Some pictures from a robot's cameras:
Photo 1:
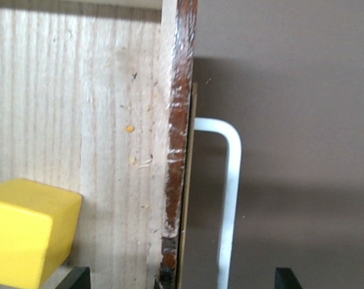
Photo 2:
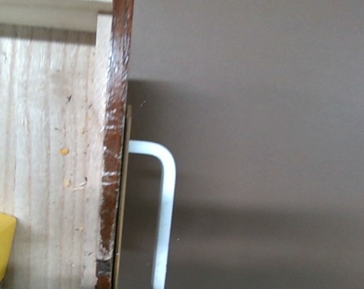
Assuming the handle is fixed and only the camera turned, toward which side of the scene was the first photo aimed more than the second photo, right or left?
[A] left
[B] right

[A]

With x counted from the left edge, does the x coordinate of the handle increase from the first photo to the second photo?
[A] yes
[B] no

[B]

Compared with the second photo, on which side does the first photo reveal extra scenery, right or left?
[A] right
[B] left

[B]

